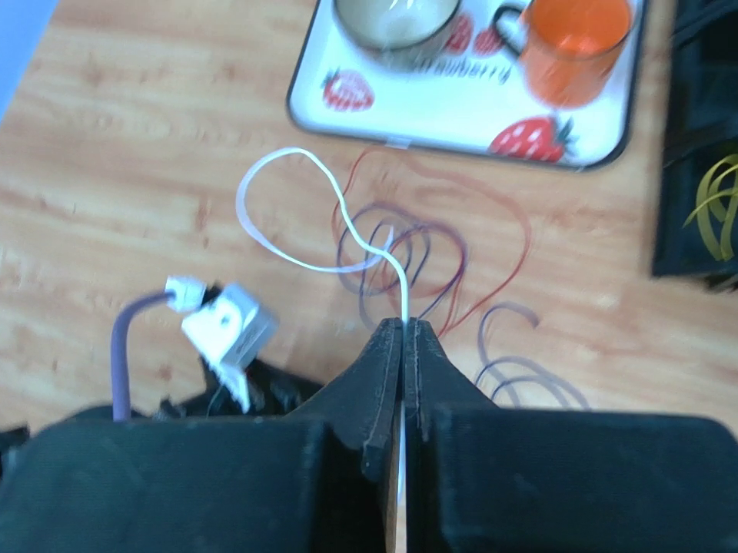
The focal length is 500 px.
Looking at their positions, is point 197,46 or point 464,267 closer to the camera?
point 464,267

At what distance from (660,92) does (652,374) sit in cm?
27.7

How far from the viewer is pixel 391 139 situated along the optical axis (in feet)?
1.710

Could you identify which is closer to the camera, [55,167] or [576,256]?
[576,256]

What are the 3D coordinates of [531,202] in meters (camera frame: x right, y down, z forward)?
(0.160, -0.072, 0.474)

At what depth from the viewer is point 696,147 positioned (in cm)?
39.5

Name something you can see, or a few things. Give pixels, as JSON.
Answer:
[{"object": "white cable", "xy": [404, 295]}]

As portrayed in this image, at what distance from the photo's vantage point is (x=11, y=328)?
0.576 meters

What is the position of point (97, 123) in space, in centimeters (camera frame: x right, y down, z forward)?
(-32.9, -18.7, 62.2)

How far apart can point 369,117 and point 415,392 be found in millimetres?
483

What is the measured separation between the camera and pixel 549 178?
0.475m

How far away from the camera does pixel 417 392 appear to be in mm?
89

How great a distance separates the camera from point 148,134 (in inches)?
23.60

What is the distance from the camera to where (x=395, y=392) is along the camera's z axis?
3.79 inches

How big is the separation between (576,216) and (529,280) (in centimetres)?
7.8

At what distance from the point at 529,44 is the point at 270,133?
0.288 m

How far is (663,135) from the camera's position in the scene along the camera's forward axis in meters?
0.458

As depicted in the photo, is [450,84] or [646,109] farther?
[450,84]
